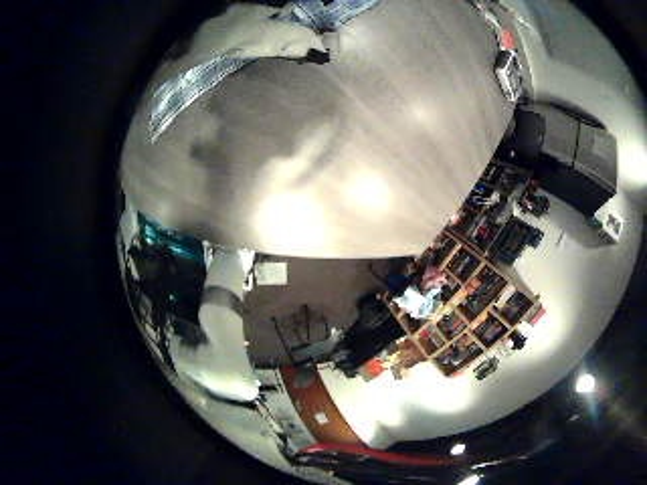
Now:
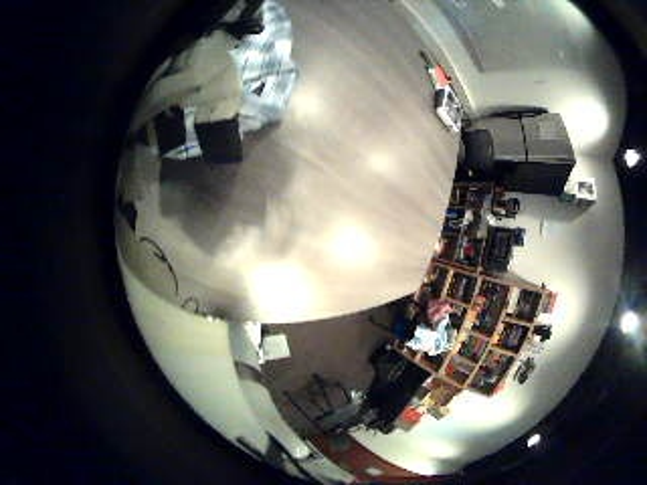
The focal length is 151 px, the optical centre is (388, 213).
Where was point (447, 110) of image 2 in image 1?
[508, 74]
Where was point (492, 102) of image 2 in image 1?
[554, 92]
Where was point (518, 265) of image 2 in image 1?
[523, 266]
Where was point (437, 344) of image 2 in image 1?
[421, 309]
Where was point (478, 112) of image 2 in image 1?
[538, 95]
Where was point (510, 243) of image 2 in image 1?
[524, 241]
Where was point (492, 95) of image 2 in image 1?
[556, 86]
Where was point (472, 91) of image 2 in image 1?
[536, 73]
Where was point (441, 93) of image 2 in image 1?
[506, 55]
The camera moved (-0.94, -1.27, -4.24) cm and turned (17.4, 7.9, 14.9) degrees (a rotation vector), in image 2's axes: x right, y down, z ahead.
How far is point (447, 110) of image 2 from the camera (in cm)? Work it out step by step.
In image 1: (508, 74)
Lens distortion: too large to triangulate
Depth ≈ 49.7 cm
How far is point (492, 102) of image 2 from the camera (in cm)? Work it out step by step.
In image 1: (554, 92)
Lens distortion: too large to triangulate
Depth ≈ 135.0 cm
